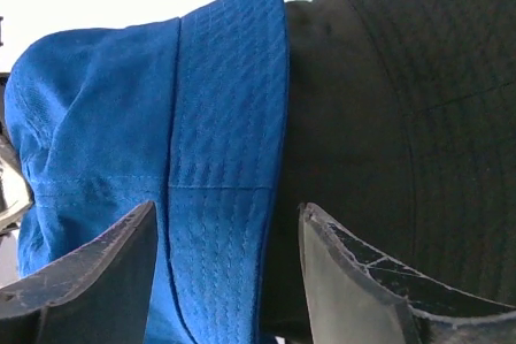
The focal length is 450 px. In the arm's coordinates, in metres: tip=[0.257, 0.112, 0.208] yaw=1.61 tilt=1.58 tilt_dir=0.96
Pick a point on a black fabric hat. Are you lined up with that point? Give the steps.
Black fabric hat: at (434, 134)
Spot straight below the gripper: (243, 215)
Gap right in the image ≈ 0.023 m
Gap up in the image ≈ -0.024 m (measured in the arm's xy plane; from this camera angle, the point appears above the landing spot)
Image right, in the arm's axes = (cos(yaw), sin(yaw)) = (cos(1.61), sin(1.61)) = (-0.039, 0.999)
Image up, in the arm's axes = (-sin(yaw), cos(yaw)) = (-0.999, -0.039)
Move = gap right * image right + gap up * image up = 0.023 * (-0.039, 0.999) + (-0.024) * (-0.999, -0.039) = (0.023, 0.024) m
New position = tip + move = (0.257, 0.112) + (0.023, 0.024) = (0.280, 0.136) m
Length of the move = sqrt(0.023^2 + 0.024^2) = 0.033 m
Lined up (within 0.02 m)? 0.033 >= 0.02, so no
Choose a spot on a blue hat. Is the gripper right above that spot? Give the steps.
Blue hat: at (164, 112)
Spot straight below the gripper: (243, 215)
Gap right in the image ≈ 0.029 m (measured in the arm's xy plane; from this camera angle, the point appears left of the landing spot)
Gap up in the image ≈ -0.031 m (measured in the arm's xy plane; from this camera angle, the point appears above the landing spot)
Image right, in the arm's axes = (cos(yaw), sin(yaw)) = (cos(1.61), sin(1.61)) = (-0.039, 0.999)
Image up, in the arm's axes = (-sin(yaw), cos(yaw)) = (-0.999, -0.039)
Move = gap right * image right + gap up * image up = 0.029 * (-0.039, 0.999) + (-0.031) * (-0.999, -0.039) = (0.030, 0.030) m
New position = tip + move = (0.257, 0.112) + (0.030, 0.030) = (0.287, 0.142) m
Length of the move = sqrt(0.030^2 + 0.030^2) = 0.042 m
Lined up (within 0.02 m)? 0.042 >= 0.02, so no
